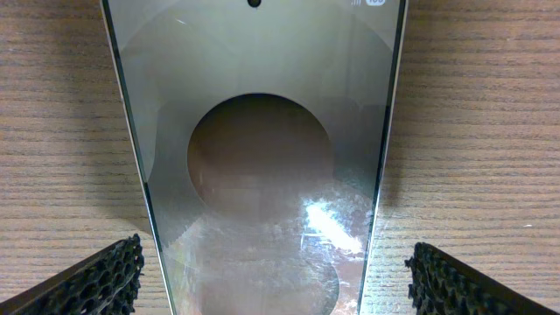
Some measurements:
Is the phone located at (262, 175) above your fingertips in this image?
Yes
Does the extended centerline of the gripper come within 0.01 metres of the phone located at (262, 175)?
No
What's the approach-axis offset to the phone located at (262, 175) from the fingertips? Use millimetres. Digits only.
15
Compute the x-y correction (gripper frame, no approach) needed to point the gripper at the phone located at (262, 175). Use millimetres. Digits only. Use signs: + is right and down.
-6, -23
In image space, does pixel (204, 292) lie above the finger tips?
No
